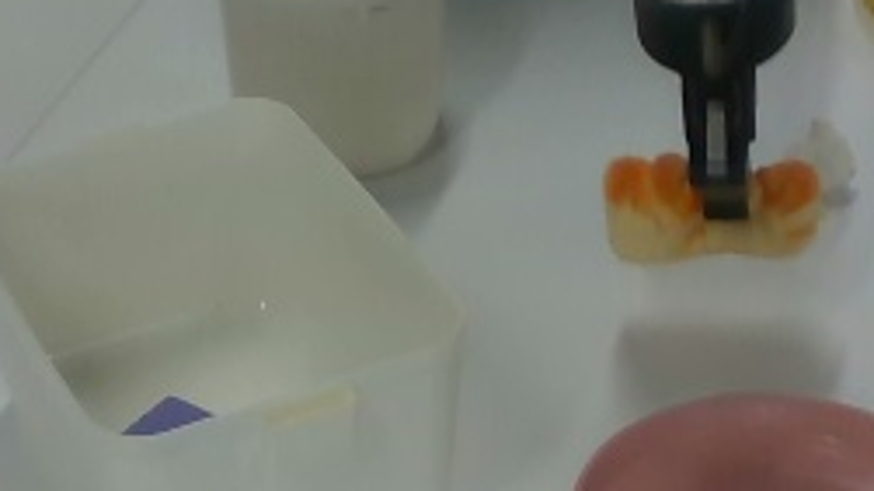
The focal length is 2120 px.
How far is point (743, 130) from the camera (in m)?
1.04
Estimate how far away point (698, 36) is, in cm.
97.4
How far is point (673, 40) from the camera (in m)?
0.98
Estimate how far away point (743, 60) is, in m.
0.98
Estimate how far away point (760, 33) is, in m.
0.97
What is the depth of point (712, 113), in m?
1.01
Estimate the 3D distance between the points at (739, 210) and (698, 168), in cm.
10.3
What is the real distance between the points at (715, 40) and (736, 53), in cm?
1.4
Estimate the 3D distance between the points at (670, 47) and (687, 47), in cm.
1.0
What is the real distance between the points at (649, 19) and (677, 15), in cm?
2.1
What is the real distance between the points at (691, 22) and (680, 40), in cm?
1.4
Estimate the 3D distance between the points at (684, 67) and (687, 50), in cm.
1.3
